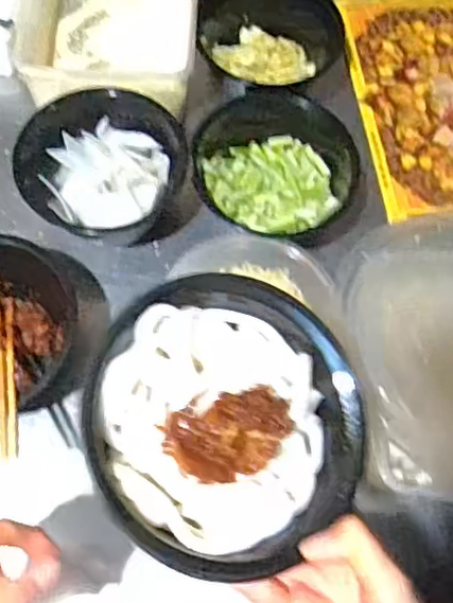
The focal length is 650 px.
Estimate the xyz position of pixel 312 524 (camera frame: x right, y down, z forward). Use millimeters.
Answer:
(51, 132, 396)

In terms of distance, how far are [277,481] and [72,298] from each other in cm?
39.2

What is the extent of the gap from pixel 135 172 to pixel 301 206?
18.0 centimetres

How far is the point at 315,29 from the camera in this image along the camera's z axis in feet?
2.51

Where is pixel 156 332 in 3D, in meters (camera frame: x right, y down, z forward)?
(-0.042, 0.018, 0.391)

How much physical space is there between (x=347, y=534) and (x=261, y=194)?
411mm

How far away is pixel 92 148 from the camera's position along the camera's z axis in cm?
68.3

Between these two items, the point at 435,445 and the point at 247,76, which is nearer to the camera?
the point at 435,445

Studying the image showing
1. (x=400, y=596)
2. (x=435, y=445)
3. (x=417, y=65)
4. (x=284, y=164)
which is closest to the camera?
(x=400, y=596)

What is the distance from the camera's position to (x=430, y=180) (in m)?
0.76

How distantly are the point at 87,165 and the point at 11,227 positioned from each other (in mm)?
111

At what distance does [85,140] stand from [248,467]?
435 millimetres

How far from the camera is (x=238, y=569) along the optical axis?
0.37 m

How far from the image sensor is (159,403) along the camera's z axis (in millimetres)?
389

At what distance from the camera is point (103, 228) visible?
26.42 inches

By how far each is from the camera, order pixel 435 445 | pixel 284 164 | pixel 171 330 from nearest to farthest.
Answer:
pixel 171 330
pixel 435 445
pixel 284 164

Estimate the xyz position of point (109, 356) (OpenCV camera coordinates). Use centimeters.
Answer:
(-6.9, 3.2, 38.3)

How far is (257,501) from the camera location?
15.19 inches

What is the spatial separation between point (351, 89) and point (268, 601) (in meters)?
0.61

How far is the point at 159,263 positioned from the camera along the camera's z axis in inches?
27.62

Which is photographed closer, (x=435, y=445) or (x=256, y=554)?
(x=256, y=554)

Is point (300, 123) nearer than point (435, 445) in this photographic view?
No

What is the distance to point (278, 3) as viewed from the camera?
769 millimetres
